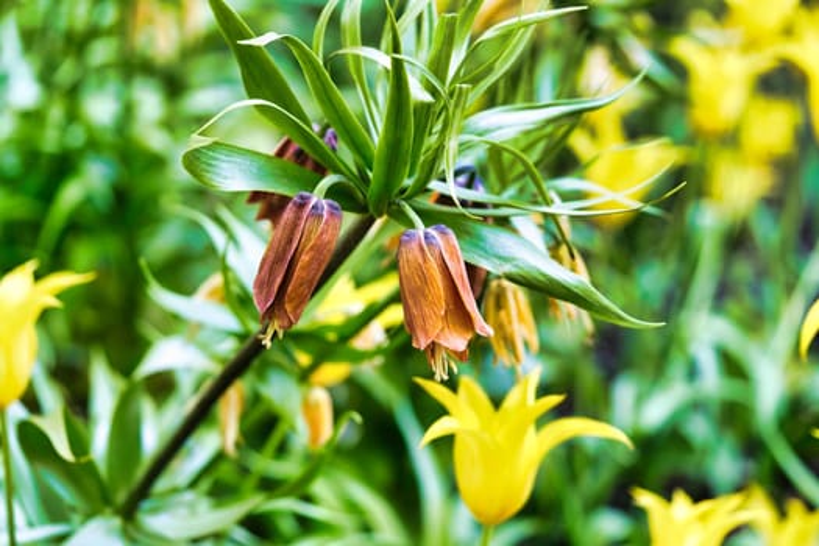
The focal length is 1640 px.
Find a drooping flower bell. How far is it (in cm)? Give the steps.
Position in the image: (437, 297)
Endpoints: (423, 230), (454, 370)
Span in the image = sqrt((454 - 423)**2 + (370 - 230)**2) = 143 px
Real span ~ 5.0 cm
Distance from the camera = focal length * real span / span in the image = 1640 * 5.0 / 143 = 57.3 cm
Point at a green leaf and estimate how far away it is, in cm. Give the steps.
Position in the image: (526, 265)
Endpoints: (414, 203), (660, 325)
Span in the image = sqrt((660 - 414)**2 + (325 - 203)**2) = 275 px
Real span ~ 9.9 cm
Distance from the camera = focal length * real span / span in the image = 1640 * 9.9 / 275 = 59.0 cm
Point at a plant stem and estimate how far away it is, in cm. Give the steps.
Position in the image: (226, 381)
Endpoints: (120, 512), (367, 216)
Span in the image = sqrt((367 - 120)**2 + (512 - 216)**2) = 386 px
Real span ~ 16.1 cm
Distance from the camera = focal length * real span / span in the image = 1640 * 16.1 / 386 = 68.4 cm
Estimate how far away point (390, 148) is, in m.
0.577
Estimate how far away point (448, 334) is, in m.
0.578
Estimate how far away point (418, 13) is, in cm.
60.3
